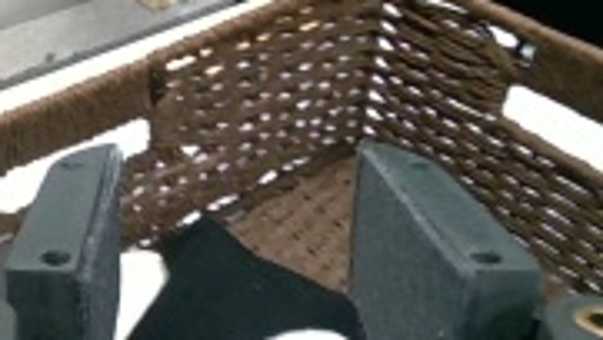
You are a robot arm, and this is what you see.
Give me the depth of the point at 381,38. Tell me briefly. From the viewpoint of this photo, the point at 381,38 is 405 millimeters away.
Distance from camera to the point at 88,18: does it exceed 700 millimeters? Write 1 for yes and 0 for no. 1
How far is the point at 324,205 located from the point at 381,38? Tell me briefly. As the crow flies, the point at 324,205 to the point at 381,38 is 95 millimeters.
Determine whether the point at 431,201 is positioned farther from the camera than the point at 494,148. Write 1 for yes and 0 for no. 0
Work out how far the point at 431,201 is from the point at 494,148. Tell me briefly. The real-world distance between the point at 431,201 and the point at 494,148 is approximately 297 millimeters.
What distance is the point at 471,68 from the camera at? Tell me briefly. Looking through the camera, the point at 471,68 is about 371 millimeters away.
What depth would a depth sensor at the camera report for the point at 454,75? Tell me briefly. The point at 454,75 is at a depth of 380 millimeters.
